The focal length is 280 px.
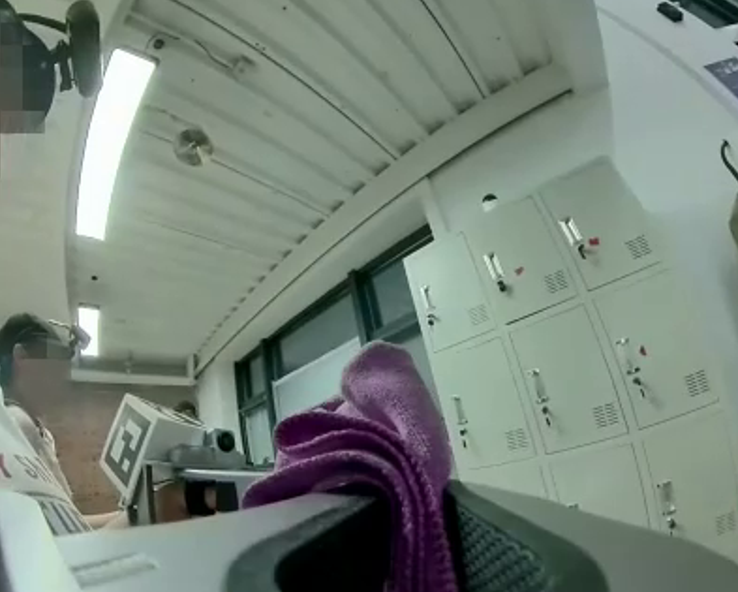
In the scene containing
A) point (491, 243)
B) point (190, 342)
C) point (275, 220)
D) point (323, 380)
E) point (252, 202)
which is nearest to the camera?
point (491, 243)

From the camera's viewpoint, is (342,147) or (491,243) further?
(342,147)

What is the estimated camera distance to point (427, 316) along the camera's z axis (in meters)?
1.125

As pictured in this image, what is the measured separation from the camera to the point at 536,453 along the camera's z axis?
28.01 inches

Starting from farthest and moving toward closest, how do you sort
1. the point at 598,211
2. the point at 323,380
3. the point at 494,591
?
1. the point at 323,380
2. the point at 598,211
3. the point at 494,591

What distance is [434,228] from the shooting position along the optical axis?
179.2 centimetres

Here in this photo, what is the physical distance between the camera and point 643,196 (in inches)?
38.93

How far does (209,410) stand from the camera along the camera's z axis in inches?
152.35

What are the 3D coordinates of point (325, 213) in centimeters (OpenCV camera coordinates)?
(-37.2, -69.9, 245.0)

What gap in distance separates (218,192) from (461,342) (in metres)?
1.985

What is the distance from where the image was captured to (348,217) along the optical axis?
234.2 centimetres

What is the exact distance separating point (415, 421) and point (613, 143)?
1.880 metres

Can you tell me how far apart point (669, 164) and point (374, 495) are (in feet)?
6.086

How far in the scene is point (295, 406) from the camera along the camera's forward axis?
3.011 meters

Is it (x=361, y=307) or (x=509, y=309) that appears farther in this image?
(x=361, y=307)

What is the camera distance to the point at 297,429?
0.332ft

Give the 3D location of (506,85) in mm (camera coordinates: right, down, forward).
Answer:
(825, -1441, 1571)

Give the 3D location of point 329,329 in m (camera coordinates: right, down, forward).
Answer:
(-0.411, 0.342, 2.951)

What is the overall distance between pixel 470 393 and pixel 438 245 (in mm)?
624

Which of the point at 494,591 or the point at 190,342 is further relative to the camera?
the point at 190,342

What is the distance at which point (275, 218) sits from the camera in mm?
2378

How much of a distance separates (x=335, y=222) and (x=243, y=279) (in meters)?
1.245

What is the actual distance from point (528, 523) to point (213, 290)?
343.2 cm
